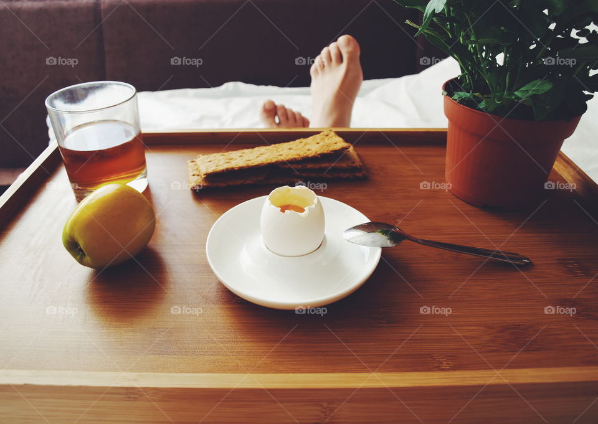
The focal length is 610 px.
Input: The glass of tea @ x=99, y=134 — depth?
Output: Approximately 0.515 m
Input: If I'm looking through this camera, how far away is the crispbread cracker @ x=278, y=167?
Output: Approximately 0.563 m
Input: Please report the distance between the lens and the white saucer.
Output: Approximately 0.438 m
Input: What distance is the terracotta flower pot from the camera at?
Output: Approximately 0.494 m
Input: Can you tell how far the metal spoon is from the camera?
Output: Approximately 0.471 m
